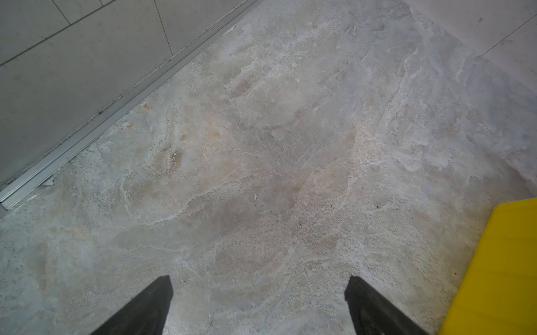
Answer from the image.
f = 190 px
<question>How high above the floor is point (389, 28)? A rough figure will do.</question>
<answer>0 mm</answer>
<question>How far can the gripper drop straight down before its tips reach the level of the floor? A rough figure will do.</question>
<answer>96 mm</answer>
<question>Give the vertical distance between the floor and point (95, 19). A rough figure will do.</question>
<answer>40 mm</answer>
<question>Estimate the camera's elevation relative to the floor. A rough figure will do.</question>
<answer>200 mm</answer>
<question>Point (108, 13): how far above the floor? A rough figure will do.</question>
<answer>40 mm</answer>
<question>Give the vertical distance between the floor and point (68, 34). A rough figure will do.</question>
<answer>41 mm</answer>
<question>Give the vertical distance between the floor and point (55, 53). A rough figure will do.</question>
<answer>34 mm</answer>
